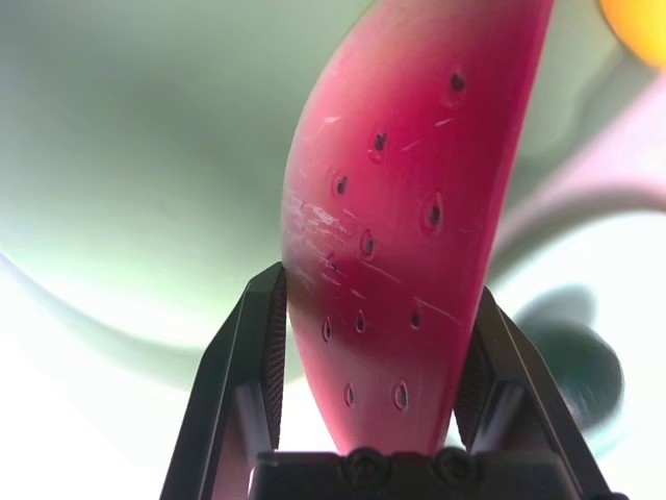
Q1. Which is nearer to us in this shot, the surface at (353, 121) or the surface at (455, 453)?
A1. surface at (455, 453)

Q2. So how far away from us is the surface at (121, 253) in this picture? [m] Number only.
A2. 0.164

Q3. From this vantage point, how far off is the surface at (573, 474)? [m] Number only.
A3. 0.063

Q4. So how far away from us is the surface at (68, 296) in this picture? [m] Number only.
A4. 0.167

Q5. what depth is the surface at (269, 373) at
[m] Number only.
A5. 0.087

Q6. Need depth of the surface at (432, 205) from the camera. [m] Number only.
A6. 0.080

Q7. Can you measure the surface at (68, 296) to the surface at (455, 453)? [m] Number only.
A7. 0.165

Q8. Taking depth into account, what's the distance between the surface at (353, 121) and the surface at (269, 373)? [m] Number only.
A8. 0.059

